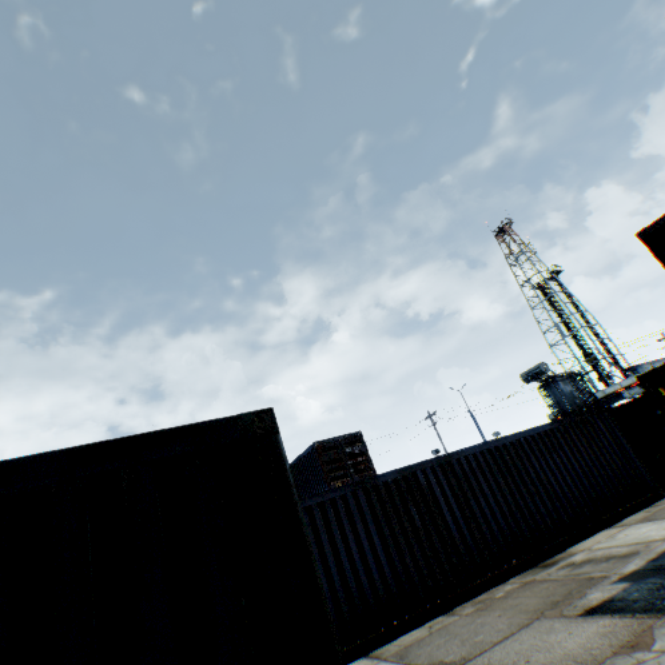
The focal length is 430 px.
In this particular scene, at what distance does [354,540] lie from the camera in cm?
971

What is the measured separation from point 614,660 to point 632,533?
7.06m

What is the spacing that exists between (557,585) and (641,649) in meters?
3.91

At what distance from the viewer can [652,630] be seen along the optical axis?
560 centimetres

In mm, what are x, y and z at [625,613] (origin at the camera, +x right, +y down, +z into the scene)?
(3982, 3856, 6381)

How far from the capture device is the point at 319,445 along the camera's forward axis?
66.4 feet

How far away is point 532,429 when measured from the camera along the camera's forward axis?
13463 millimetres

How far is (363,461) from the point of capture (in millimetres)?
20663

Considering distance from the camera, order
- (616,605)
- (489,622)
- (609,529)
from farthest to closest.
(609,529) > (489,622) > (616,605)

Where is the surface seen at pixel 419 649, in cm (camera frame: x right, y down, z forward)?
(146, 550, 785)

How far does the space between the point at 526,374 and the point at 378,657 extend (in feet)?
80.6

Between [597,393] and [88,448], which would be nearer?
[88,448]

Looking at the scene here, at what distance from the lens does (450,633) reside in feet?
26.7

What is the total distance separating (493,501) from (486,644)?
495 centimetres

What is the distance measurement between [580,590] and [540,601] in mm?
702

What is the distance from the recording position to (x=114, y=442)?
101 inches

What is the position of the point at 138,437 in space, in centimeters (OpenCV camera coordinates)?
(-123, 66, 264)

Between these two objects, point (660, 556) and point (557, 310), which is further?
point (557, 310)

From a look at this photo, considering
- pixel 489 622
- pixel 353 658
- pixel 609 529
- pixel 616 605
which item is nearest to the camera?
pixel 616 605

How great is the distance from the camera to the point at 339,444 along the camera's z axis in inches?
814

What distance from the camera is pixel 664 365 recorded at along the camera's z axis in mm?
9335

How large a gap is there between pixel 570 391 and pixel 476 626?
80.5 feet

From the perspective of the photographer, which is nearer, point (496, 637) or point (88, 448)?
point (88, 448)
